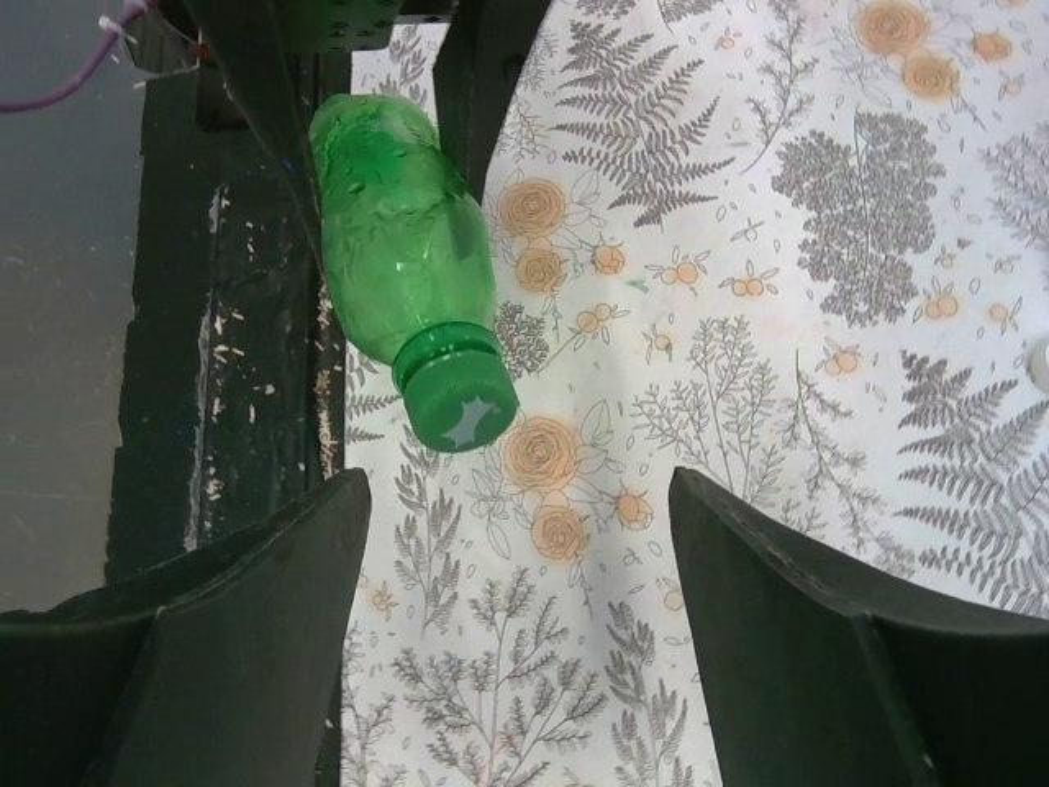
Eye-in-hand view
Can you estimate how wide the green bottle actually is, in millimeters? Roughly is fine. Digits only.
=> 51
How wide is the green plastic screw cap where the fingers would close on it, in millimeters? Roughly is fine. Digits only.
=> 29
